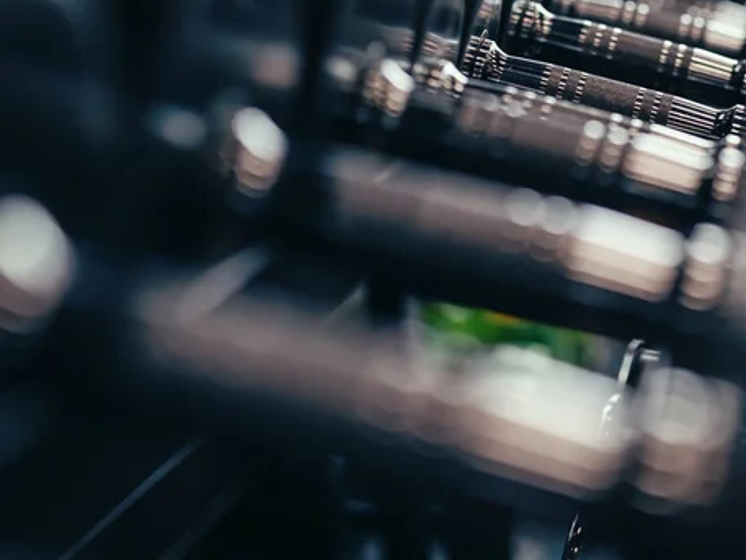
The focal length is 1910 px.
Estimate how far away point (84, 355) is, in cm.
60.6
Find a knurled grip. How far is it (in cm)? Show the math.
Pixel: (595, 90)
Edge pixels: (470, 57), (722, 126)
Apparent size = √((722 − 470)² + (126 − 57)²) = 261 px
Physical size ≈ 11.6 cm
Distance = focal length × physical size / apparent size = 1910 × 11.6 / 261 = 84.9 cm
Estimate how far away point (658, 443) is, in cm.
59.3
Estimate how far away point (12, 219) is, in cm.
61.6
